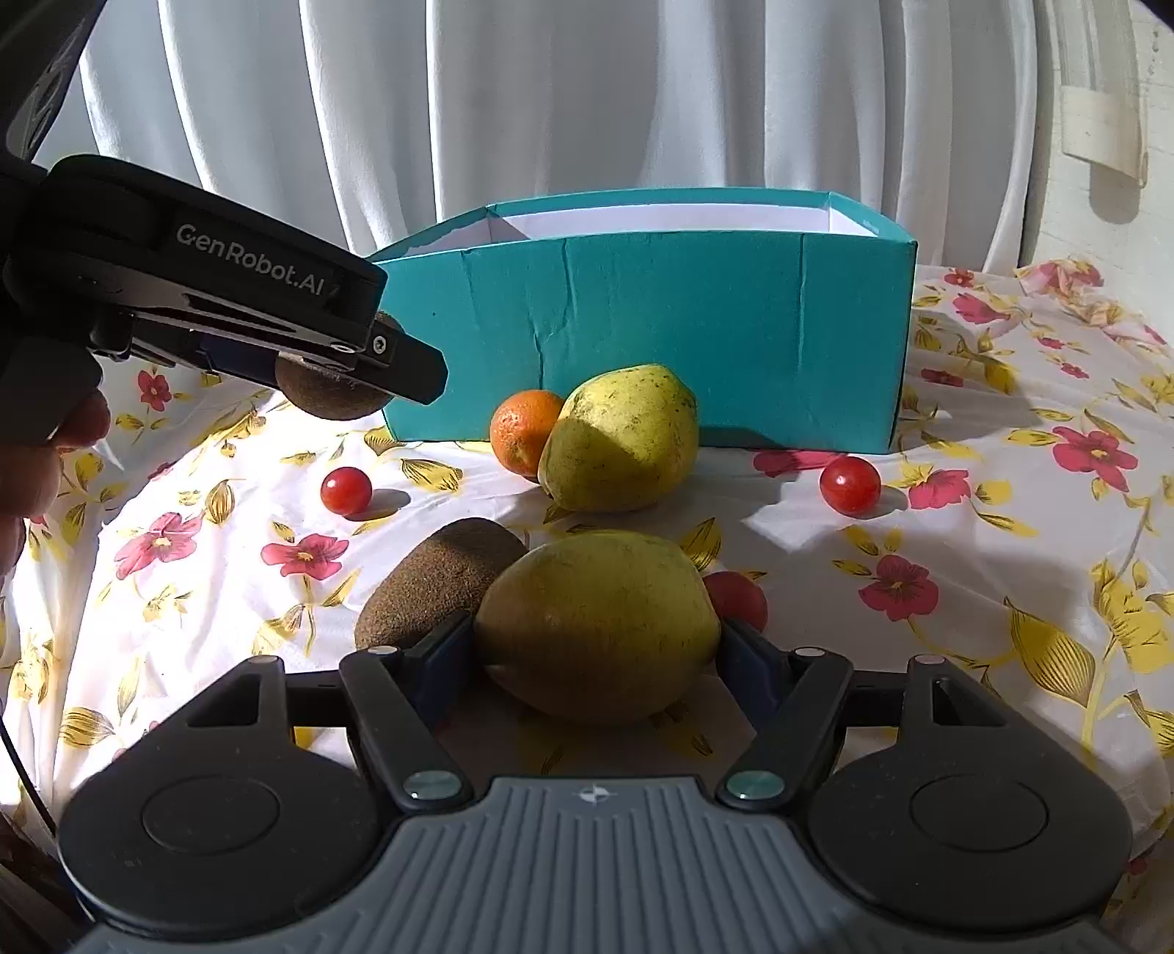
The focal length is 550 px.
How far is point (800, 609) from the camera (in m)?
0.184
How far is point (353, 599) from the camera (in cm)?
21.2
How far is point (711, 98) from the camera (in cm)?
43.7
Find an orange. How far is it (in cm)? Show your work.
Position in the image: (523, 422)
Edges: (506, 467), (535, 389)
Apparent size = sqrt((535 - 506)**2 + (467 - 389)**2) = 83 px
Real size ~ 3.9 cm
Distance = focal length * real size / apparent size = 550 * 3.9 / 83 = 25.8 cm
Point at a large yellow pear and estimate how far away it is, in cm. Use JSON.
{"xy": [601, 627], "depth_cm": 11.1}
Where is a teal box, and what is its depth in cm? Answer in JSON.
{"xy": [772, 299], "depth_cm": 21.9}
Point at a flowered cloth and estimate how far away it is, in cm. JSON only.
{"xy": [1017, 551], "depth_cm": 18.5}
